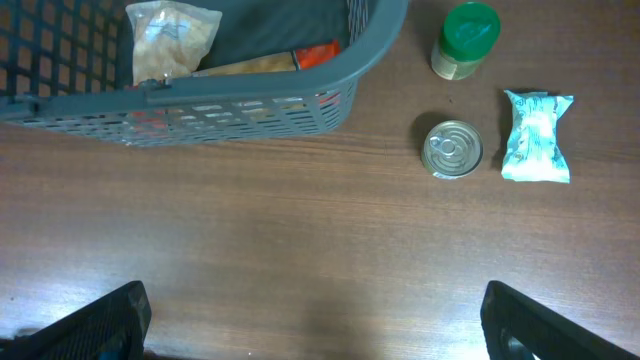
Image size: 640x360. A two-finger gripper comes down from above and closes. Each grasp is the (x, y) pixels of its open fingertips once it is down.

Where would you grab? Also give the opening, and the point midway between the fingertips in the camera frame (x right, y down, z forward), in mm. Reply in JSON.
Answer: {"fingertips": [[427, 128], [469, 178]], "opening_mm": 90, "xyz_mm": [183, -36, 451]}

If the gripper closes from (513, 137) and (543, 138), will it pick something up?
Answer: No

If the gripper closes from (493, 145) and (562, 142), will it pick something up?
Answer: Yes

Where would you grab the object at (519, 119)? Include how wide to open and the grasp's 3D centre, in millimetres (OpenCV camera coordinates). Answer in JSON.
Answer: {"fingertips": [[498, 135], [558, 140]], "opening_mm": 77, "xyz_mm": [289, -56, 440]}

